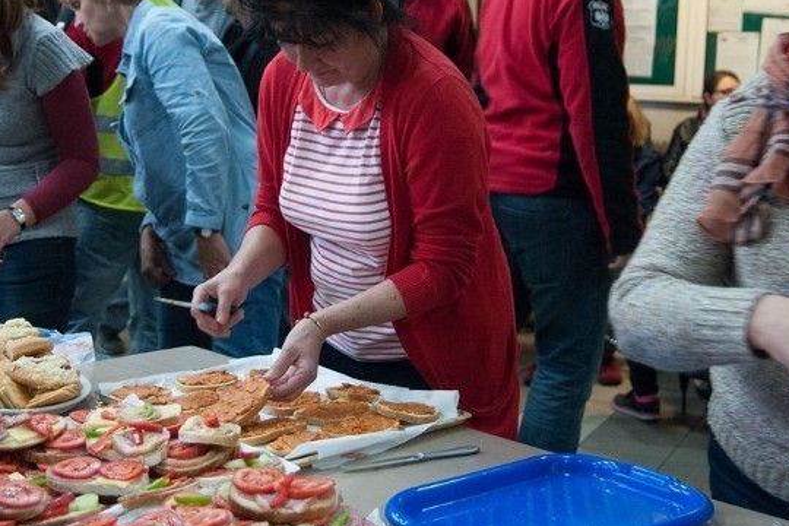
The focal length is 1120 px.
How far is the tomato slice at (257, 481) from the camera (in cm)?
125.4
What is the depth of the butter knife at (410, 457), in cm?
151.1
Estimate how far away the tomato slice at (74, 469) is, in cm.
135.5
